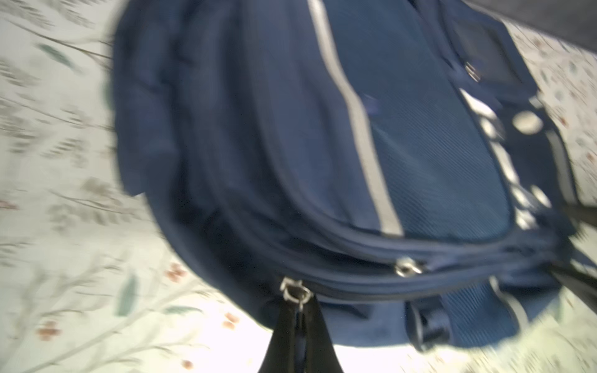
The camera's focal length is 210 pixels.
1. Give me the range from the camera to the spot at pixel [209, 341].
~6.9in
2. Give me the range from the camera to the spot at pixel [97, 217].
~6.8in
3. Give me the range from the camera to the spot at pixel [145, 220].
~7.1in
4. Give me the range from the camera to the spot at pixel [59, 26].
~7.6in
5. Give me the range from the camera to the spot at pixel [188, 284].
~7.1in
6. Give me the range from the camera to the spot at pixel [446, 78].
~6.3in
